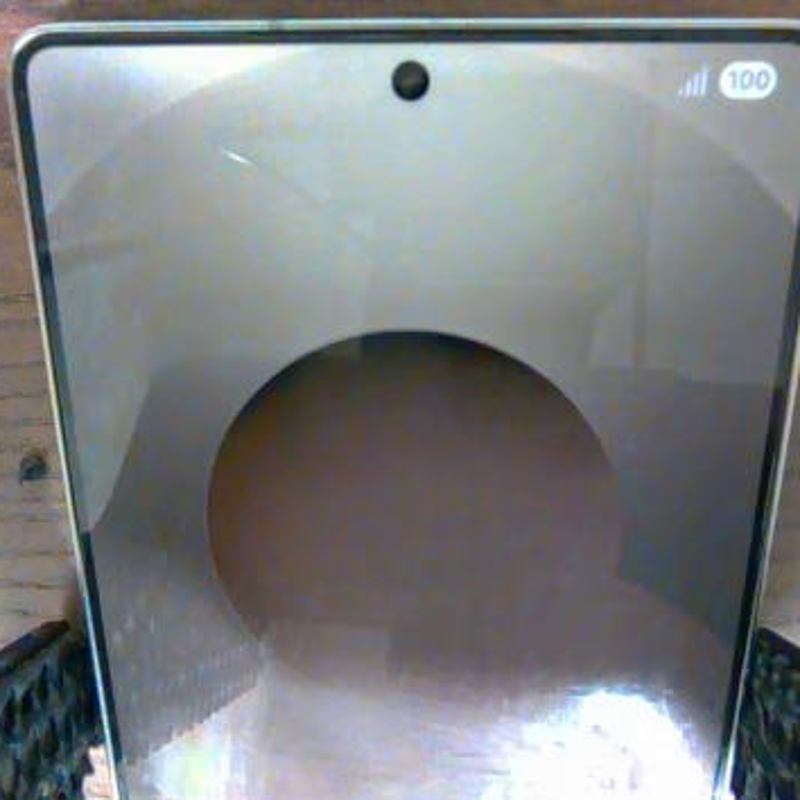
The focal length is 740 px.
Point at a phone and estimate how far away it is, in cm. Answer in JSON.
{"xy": [428, 240], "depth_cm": 7.5}
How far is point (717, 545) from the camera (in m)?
0.086
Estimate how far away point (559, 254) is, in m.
0.076
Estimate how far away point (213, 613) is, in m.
0.090
